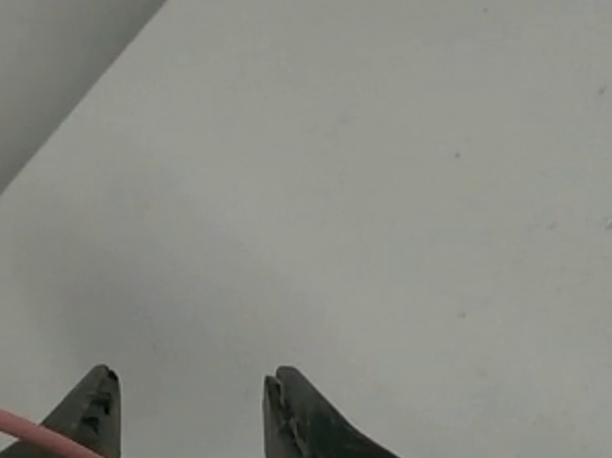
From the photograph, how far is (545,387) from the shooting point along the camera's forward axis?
385 millimetres

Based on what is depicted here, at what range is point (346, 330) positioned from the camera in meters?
0.452

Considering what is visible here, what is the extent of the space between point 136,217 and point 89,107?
0.161 meters

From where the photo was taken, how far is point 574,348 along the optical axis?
0.388 metres

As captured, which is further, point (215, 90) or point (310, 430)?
point (215, 90)

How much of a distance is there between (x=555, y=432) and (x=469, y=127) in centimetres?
18.7

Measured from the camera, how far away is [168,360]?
0.504m

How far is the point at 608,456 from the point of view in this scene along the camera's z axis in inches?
14.06

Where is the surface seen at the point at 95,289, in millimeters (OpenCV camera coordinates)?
(-155, 45, 573)

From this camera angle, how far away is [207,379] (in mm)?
481

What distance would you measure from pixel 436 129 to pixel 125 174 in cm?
25.4

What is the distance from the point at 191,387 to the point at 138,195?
18.0cm

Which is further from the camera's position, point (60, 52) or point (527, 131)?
point (60, 52)

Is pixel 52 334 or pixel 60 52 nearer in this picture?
pixel 52 334

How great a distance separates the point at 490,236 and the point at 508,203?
0.068 feet

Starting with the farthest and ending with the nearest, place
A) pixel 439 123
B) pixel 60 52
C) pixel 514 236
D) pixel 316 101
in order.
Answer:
pixel 60 52, pixel 316 101, pixel 439 123, pixel 514 236

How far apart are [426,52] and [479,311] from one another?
19.1 centimetres

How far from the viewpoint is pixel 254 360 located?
47.2 centimetres

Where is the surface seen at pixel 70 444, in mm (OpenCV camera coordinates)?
(-31, 28, 100)

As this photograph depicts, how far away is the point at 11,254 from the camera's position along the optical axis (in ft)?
2.120

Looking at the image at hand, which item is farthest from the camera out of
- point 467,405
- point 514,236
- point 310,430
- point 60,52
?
point 60,52

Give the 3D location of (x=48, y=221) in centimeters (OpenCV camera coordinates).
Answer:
(-21.4, -0.5, 64.3)

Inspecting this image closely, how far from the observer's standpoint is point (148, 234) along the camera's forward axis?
1.886 ft
